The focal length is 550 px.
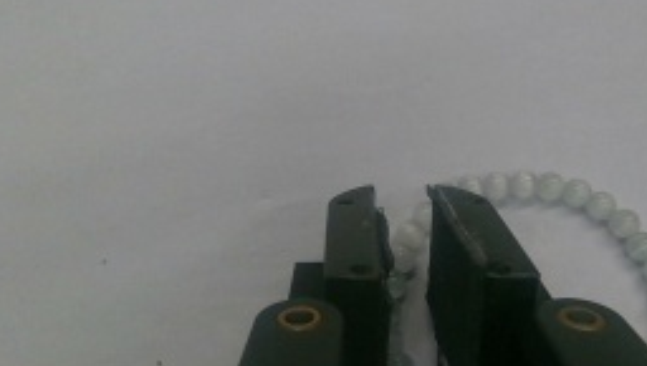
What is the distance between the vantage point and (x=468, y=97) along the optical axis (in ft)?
0.433

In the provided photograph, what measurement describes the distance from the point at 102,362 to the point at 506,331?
0.076 meters

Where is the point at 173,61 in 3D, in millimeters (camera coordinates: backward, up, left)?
(-142, 30, 37)

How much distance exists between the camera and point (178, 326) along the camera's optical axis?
10.8 centimetres

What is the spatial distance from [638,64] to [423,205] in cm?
7.6

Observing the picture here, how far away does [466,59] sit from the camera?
0.453 ft

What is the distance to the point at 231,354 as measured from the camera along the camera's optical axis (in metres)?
0.104

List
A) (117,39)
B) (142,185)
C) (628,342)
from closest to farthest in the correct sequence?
(628,342), (142,185), (117,39)

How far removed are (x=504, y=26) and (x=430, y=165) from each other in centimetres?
4.8

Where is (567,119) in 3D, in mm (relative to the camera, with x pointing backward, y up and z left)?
(-128, 15, -57)

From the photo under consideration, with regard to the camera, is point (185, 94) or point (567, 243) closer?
point (567, 243)

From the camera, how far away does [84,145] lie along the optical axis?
0.131 m

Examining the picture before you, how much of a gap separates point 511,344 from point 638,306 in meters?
0.050

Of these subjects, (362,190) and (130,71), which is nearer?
(362,190)

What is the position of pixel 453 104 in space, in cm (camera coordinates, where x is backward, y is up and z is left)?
(-13.1, 1.8, -3.1)

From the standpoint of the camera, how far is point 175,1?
15.3 cm

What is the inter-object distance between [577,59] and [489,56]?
0.072 ft

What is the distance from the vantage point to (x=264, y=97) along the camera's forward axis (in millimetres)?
135

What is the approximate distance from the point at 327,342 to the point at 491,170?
71 mm

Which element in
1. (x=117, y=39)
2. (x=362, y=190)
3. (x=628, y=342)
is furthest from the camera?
(x=117, y=39)

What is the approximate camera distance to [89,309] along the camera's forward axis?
0.110 m

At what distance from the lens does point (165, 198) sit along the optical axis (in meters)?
0.122
